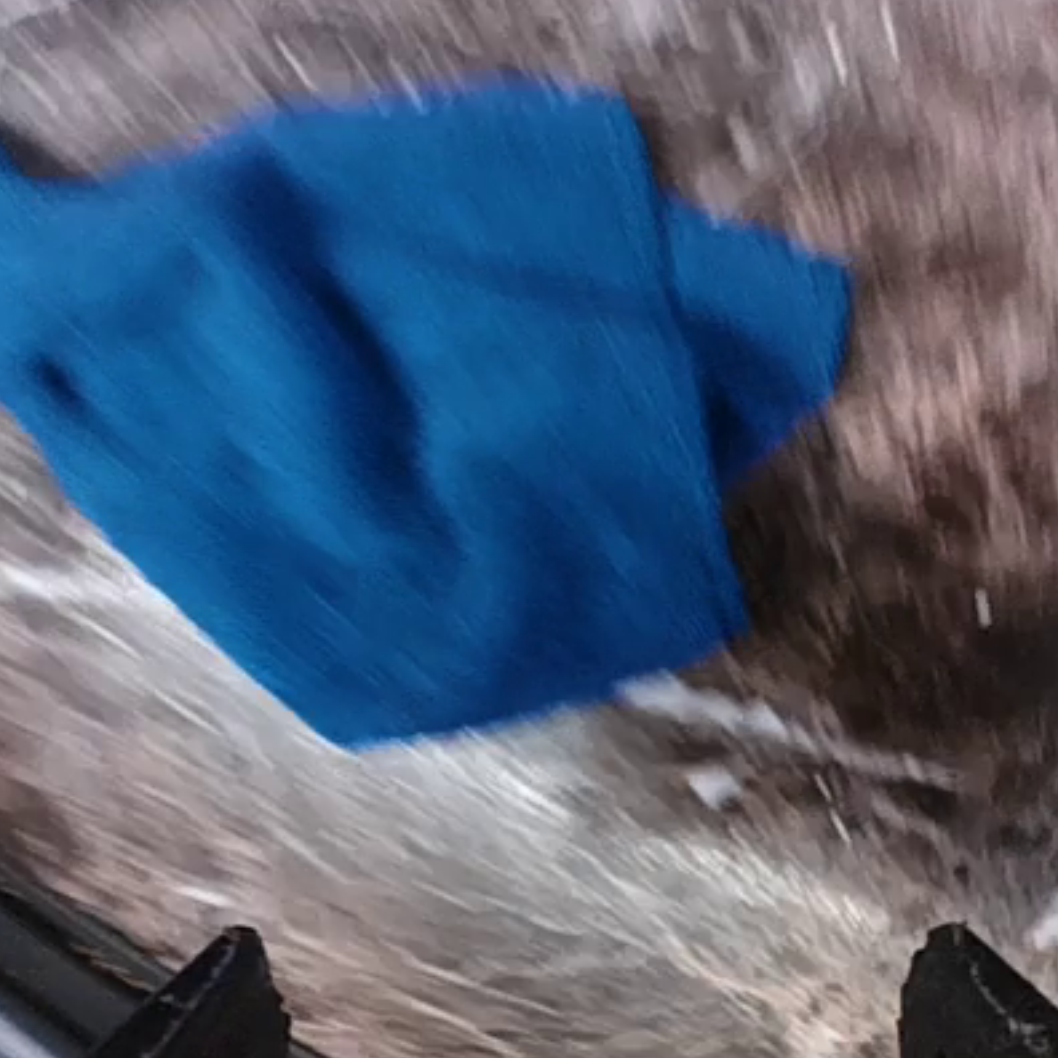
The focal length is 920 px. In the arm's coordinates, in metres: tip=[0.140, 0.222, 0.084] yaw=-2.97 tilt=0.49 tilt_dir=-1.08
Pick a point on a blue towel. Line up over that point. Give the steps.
Blue towel: at (404, 383)
Where the gripper would land: (660, 796)
Gap right in the image ≈ -0.049 m
Gap up in the image ≈ 0.080 m
Image right, in the arm's axes = (cos(yaw), sin(yaw)) = (cos(-2.97), sin(-2.97)) = (-0.985, -0.171)
Image up, in the arm's axes = (-sin(yaw), cos(yaw)) = (0.171, -0.985)
Move = gap right × image right + gap up × image up = -0.049 × (-0.985, -0.171) + 0.080 × (0.171, -0.985) = (0.062, -0.070) m
New position = tip + move = (0.140, 0.222) + (0.062, -0.070) = (0.202, 0.152) m
Length of the move = √(0.062² + (-0.070)²) = 0.094 m
Lined up before the move (within 0.02 m)? 0.094 ≥ 0.02, so no
